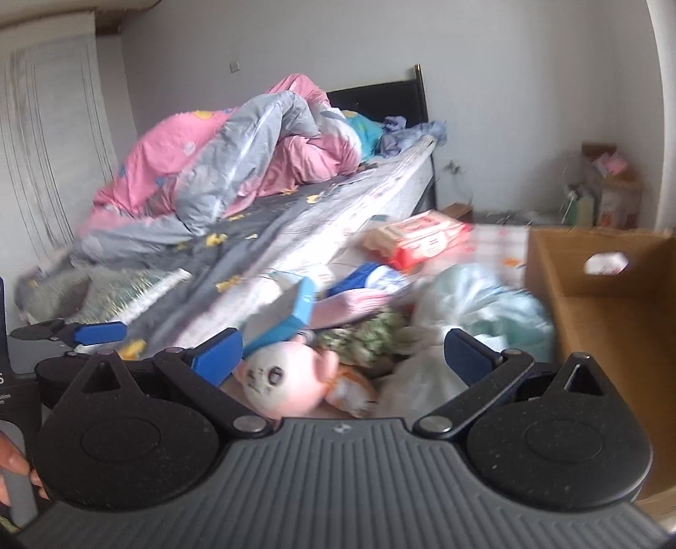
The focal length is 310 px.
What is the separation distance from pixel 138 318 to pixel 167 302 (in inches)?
2.57

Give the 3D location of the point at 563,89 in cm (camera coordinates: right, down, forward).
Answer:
(131.8, -100.9, 133.2)

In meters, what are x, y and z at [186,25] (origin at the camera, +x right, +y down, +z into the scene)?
(-1.436, -2.143, 2.043)

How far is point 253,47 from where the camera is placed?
77.69 inches

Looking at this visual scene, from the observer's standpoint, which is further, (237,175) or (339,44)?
(339,44)

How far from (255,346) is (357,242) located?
0.390 m

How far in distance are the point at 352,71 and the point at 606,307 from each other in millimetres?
2010

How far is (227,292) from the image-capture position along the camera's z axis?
1.626ft

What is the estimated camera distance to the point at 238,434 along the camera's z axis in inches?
2.08

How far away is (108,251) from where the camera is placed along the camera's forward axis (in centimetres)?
85.8

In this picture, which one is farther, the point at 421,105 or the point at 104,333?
the point at 421,105

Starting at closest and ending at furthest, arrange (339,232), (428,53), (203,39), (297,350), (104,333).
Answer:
1. (104,333)
2. (297,350)
3. (339,232)
4. (428,53)
5. (203,39)

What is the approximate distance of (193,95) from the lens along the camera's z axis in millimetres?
2384

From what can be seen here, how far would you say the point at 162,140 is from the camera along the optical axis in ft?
3.317

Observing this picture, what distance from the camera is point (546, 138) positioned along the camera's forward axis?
153.6 cm

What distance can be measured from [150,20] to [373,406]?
3791 millimetres

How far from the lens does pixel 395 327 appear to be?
0.349 meters

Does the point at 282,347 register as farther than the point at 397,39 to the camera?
No

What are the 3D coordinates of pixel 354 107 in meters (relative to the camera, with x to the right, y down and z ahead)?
(0.078, -0.978, 1.885)

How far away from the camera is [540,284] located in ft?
1.009

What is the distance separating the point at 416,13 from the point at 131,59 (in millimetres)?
3065

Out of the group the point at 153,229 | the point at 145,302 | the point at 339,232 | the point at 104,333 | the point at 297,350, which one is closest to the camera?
the point at 104,333

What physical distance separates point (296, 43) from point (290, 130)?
1308mm
